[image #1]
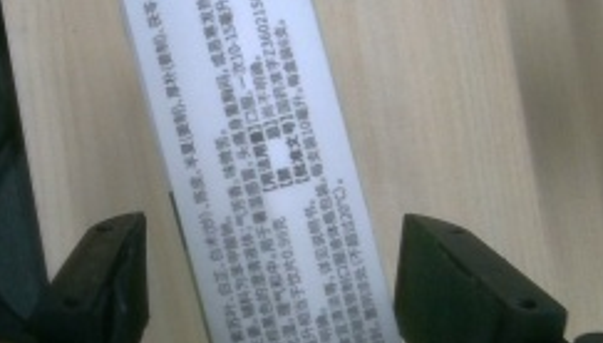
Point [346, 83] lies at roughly 18 centimetres from the camera.
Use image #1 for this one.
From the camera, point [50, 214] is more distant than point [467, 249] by 7 centimetres.
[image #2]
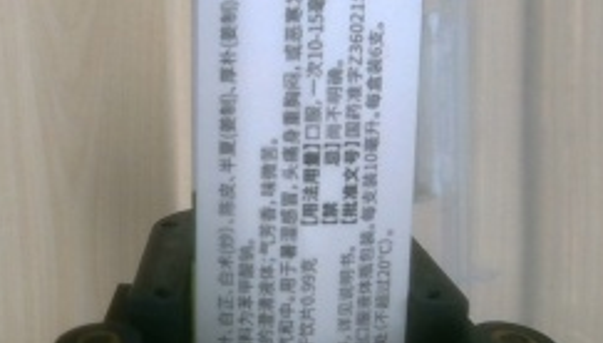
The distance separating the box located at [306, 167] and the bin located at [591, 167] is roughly 30 centimetres.
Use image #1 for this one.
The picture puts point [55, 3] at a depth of 16 centimetres.
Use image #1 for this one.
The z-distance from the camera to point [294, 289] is 8 centimetres.
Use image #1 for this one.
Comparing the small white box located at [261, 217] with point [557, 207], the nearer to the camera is the small white box located at [261, 217].
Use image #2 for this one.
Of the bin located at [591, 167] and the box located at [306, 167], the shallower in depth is the box.
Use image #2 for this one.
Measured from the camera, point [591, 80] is 32 centimetres away.
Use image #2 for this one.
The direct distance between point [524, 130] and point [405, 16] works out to 26 centimetres.
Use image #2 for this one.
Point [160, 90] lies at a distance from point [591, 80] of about 23 centimetres.
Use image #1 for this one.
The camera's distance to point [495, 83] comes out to 19 centimetres.
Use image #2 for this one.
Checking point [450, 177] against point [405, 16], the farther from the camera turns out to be point [450, 177].
